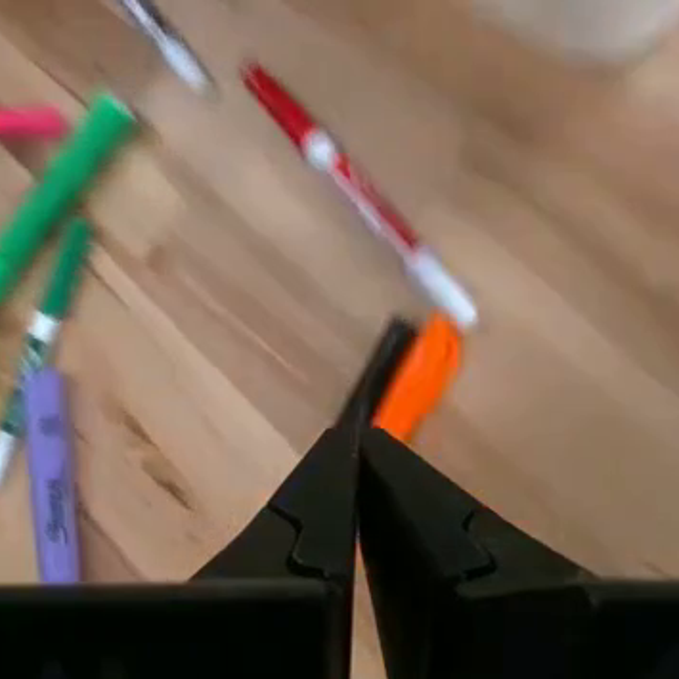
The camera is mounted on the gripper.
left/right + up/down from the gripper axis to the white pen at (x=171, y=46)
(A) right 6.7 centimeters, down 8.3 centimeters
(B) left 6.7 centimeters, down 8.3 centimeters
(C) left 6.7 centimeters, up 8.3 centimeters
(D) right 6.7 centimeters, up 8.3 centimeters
(C)
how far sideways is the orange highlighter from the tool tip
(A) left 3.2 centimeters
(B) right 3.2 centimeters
(B)
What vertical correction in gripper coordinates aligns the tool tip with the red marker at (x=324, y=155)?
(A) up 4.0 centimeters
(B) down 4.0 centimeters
(A)
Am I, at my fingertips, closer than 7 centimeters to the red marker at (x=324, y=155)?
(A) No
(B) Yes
(A)
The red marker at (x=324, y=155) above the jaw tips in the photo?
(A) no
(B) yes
(B)
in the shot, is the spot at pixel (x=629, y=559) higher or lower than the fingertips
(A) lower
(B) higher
(A)
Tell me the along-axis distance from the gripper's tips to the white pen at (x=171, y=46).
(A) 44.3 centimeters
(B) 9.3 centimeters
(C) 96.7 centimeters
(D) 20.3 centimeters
(D)
